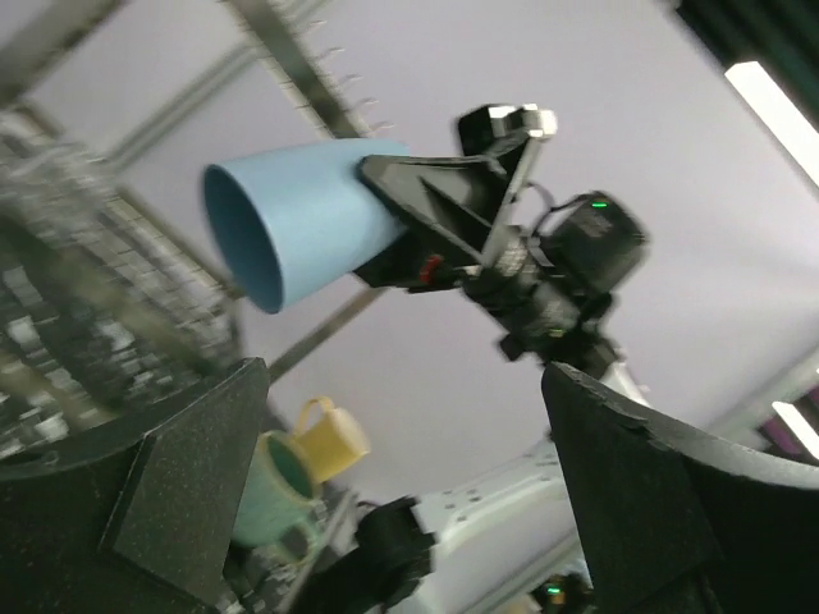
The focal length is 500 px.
Query: When rendering a z-buffer whose values increase with distance from the camera, which has the smaller value, the blue cup seen at (294, 218) or the teal mug seen at (283, 493)?
Result: The blue cup.
Query: Applying a synthetic depth-of-field filter focused right near the lens, which would lose less detail, the blue cup seen at (294, 218) or the teal mug seen at (283, 493)?
Result: The blue cup.
